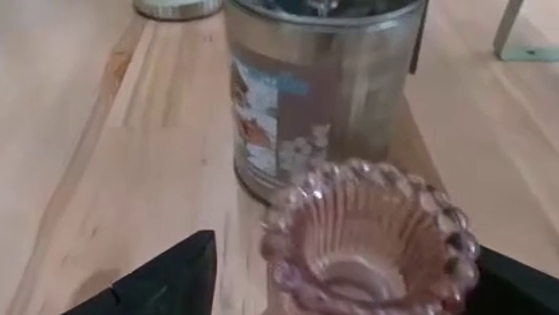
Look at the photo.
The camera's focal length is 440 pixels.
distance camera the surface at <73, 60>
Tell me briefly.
Around 29.7 cm.

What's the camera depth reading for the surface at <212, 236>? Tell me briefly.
Depth: 10.3 cm.

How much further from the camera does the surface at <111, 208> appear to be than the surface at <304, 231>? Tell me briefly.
11.4 cm, approximately.

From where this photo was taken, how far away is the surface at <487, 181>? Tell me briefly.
Maybe 21.4 cm.

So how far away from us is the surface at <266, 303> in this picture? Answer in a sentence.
The depth is 16.3 cm.

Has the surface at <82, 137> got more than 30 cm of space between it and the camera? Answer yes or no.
No.

